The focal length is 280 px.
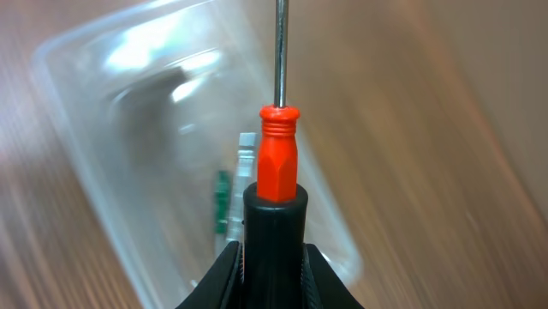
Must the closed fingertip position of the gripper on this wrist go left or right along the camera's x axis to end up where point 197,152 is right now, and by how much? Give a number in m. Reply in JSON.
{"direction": "left", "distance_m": 0.092}

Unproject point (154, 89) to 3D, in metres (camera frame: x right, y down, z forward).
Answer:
(-0.147, -0.080, 0.348)

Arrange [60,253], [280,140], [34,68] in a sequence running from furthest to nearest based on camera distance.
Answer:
[34,68]
[60,253]
[280,140]

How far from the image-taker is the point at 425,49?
0.424 metres

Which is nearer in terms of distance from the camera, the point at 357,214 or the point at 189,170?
the point at 189,170

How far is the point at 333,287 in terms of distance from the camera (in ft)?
0.209

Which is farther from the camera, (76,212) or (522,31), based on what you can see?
(522,31)

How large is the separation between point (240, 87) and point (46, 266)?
0.990ft

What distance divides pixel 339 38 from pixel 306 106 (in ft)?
0.390

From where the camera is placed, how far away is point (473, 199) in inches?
15.76

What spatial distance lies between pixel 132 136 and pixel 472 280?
1.612 ft

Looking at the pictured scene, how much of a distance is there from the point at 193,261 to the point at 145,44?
0.277 meters

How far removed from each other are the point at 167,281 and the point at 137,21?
12.74 inches

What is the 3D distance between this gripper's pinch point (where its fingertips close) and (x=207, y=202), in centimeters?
25.7

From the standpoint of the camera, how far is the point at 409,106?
40.5 cm

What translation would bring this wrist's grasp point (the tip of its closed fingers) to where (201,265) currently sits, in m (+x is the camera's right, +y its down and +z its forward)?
(-0.082, 0.097, 0.233)

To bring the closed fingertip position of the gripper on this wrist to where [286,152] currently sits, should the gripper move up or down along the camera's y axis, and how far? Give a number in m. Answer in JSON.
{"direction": "up", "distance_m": 0.035}

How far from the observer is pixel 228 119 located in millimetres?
357

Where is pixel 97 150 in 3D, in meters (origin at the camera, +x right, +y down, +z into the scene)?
(-0.206, -0.004, 0.327)

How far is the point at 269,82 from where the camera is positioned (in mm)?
374

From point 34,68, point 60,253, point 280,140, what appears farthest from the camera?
point 34,68

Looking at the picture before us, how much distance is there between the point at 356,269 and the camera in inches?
14.07

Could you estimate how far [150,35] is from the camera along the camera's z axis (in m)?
0.357

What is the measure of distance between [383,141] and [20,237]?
454 millimetres

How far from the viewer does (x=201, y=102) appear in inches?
13.97

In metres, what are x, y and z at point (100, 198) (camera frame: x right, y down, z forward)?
(-0.198, 0.052, 0.320)

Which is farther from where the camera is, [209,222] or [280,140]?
[209,222]
